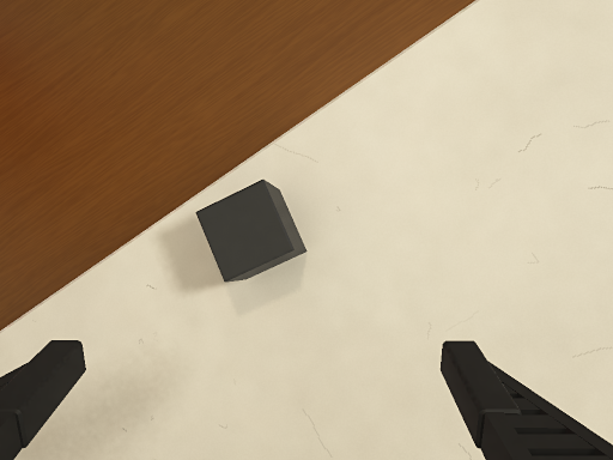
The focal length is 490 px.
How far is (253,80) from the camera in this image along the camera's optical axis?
0.954 metres

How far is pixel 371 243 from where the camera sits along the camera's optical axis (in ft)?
0.814

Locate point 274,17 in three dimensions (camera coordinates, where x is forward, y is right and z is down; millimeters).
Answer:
(955, -62, -417)

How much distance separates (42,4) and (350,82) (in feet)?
2.277

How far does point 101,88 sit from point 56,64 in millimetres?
120

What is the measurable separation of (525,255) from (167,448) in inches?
8.25

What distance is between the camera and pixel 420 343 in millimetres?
241

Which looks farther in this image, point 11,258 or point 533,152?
point 11,258

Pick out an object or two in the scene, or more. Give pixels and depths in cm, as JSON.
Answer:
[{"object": "block", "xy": [250, 231], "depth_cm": 22.2}]

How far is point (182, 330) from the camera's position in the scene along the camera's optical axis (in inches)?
10.34

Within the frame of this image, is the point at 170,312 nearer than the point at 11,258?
Yes

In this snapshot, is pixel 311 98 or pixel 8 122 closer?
pixel 311 98

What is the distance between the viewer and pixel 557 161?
235 mm

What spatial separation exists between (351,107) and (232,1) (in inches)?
32.89

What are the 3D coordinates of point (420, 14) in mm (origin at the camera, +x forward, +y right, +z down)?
(906, 213, -400)

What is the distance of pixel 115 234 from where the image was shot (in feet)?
3.228

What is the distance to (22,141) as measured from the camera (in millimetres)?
1034

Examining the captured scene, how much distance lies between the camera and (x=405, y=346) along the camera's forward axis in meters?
0.242
